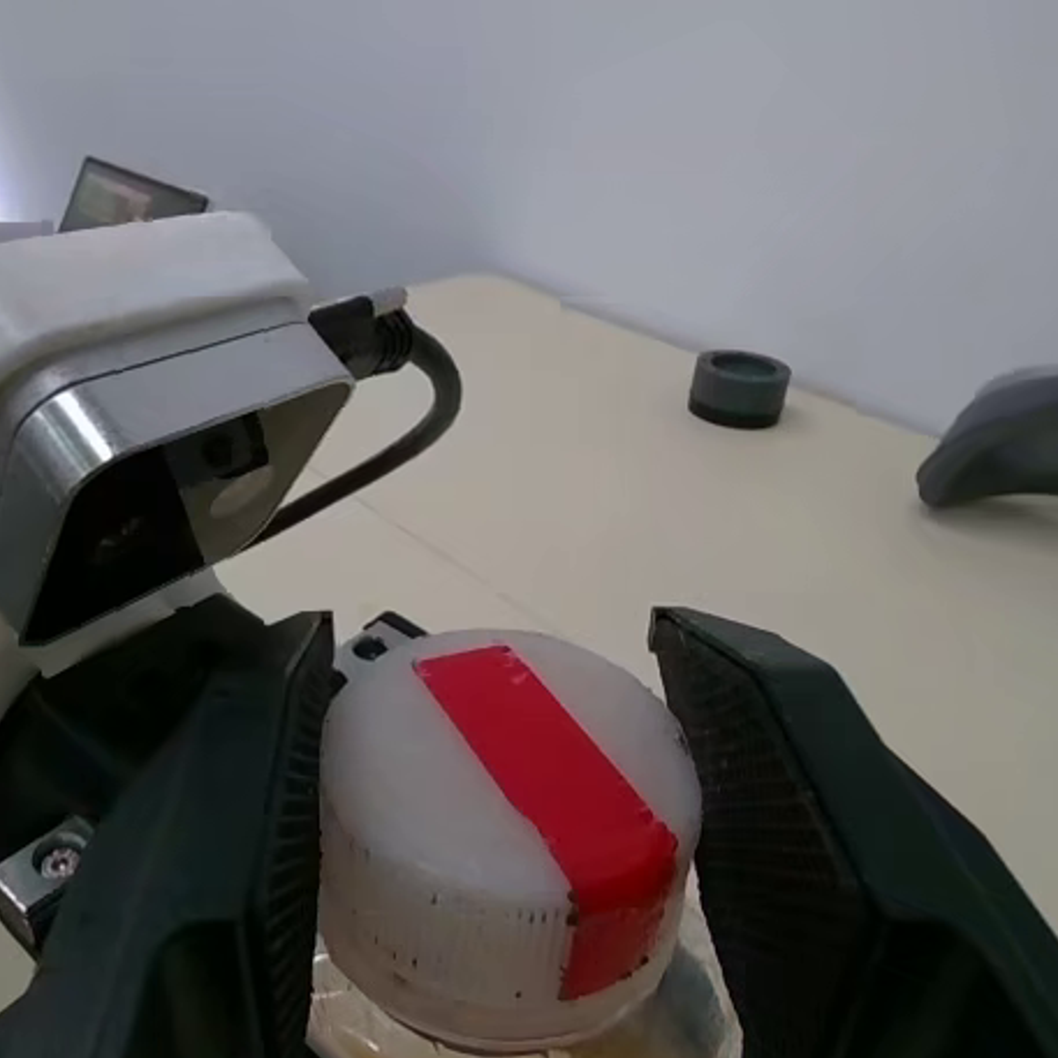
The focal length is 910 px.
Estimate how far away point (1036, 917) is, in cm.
6.1
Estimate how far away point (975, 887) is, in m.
0.061
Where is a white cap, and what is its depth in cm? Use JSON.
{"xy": [512, 788], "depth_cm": 8.4}
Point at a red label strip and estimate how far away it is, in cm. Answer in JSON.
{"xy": [610, 843], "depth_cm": 7.9}
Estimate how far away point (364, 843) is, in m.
0.082
